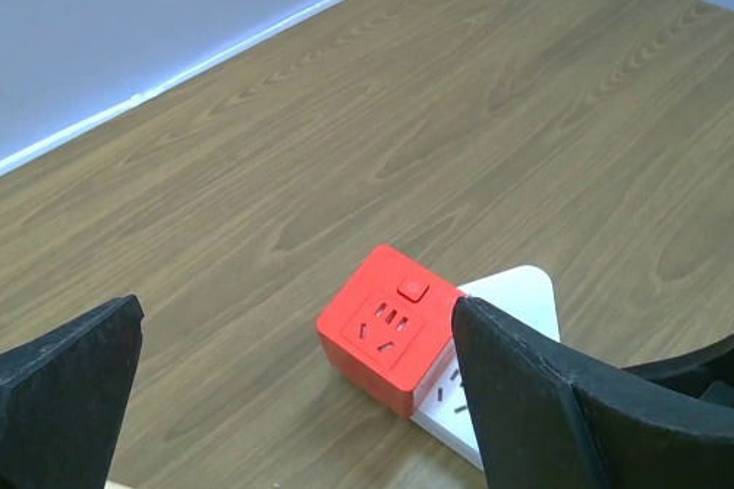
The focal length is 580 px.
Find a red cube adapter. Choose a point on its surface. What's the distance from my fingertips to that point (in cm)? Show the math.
Where the fingertips would meet: at (296, 308), depth: about 14.9 cm
Red cube adapter: at (384, 328), depth: about 28.4 cm
Forward = object depth - fingertip depth = 28.4 - 14.9 = 13.5 cm
Right of the fingertips: about 3.8 cm
Down from the fingertips: about 2.5 cm
Total distance = sqrt(forward^2 + right^2 + down^2) = sqrt(13.5^2 + 3.8^2 + 2.5^2) = 14.2 cm
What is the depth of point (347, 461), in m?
0.335
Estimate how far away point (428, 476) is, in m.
0.327
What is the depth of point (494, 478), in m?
0.120
